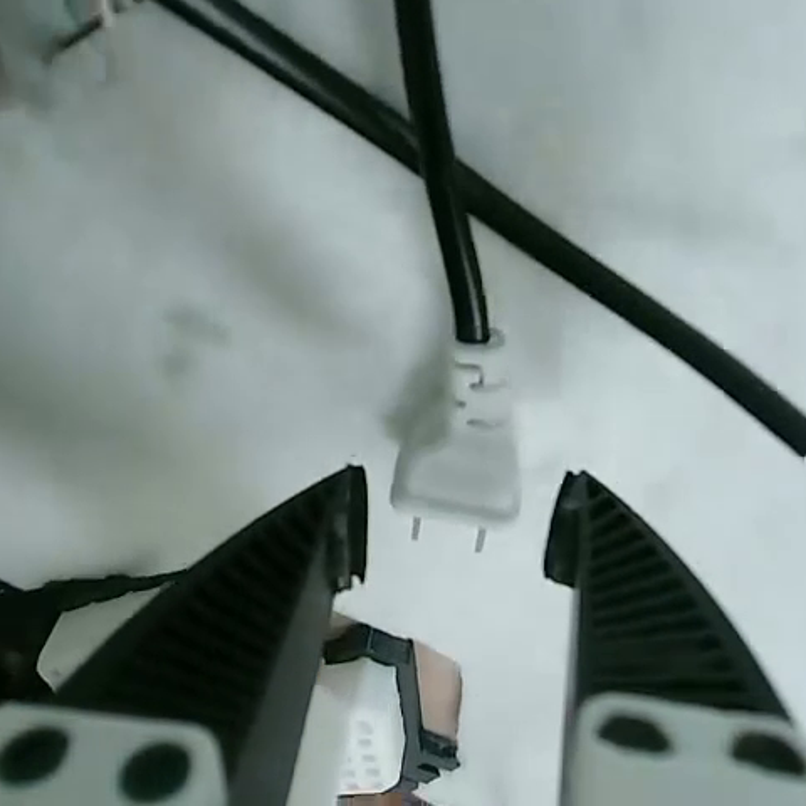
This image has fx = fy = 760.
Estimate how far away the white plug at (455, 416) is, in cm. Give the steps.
Real span ≈ 3.1 cm
Endpoints: (455, 343), (455, 519)
Apparent span = 519 − 343 = 176 px
Distance from the camera = focal length × real span / apparent span = 760 × 3.1 / 176 = 13.4 cm
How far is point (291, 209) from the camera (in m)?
0.117
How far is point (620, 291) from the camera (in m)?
0.111
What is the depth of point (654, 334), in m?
0.112
